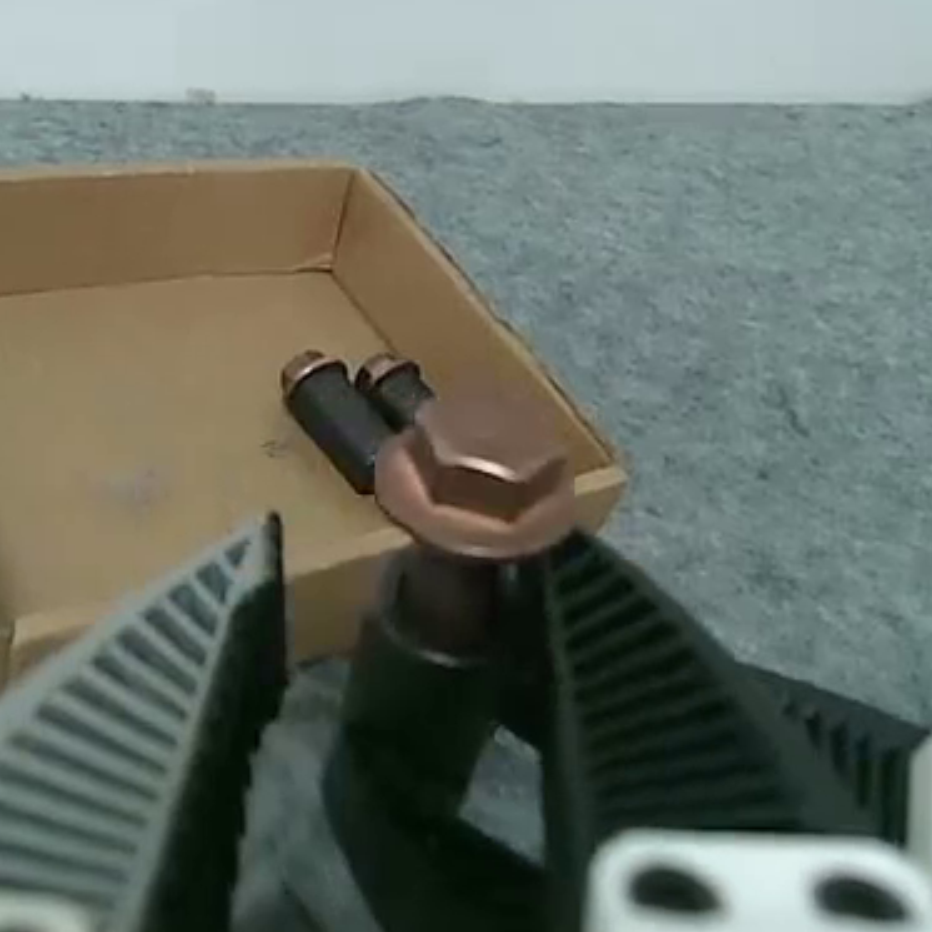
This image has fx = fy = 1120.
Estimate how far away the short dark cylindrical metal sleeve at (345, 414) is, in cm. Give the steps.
Actual size ≈ 2.1 cm
Edges: (312, 439), (367, 399)
Size in pixels = √((367 − 312)² + (439 − 399)²) = 68 px
Distance = focal length × actual size ÷ size in pixels = 1120 × 2.1 ÷ 68 = 34.6 cm
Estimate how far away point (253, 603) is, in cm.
11.2
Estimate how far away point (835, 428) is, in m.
0.443
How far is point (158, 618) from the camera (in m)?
0.107
